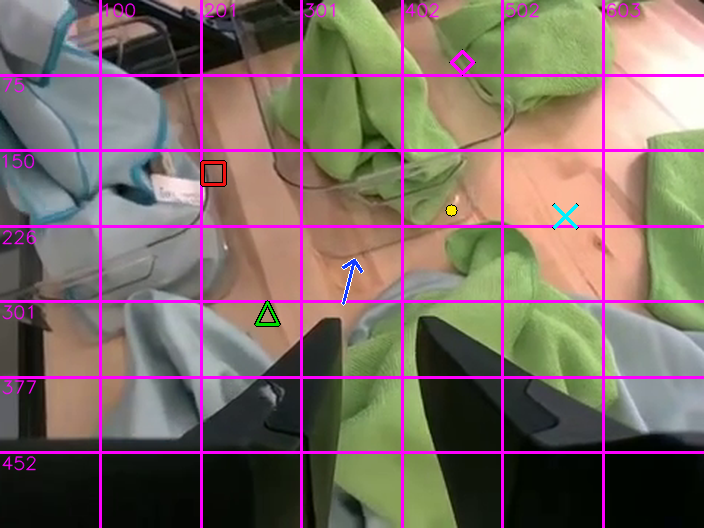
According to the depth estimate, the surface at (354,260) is 39.5 centimetres from the camera.
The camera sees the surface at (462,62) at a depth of 48.7 centimetres.
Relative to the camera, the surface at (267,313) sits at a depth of 37.8 centimetres.
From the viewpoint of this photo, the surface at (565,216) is 39.7 centimetres away.
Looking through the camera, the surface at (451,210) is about 41.2 centimetres away.
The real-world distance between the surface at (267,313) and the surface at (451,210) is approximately 17.7 centimetres.
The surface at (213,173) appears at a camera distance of 46.0 centimetres.
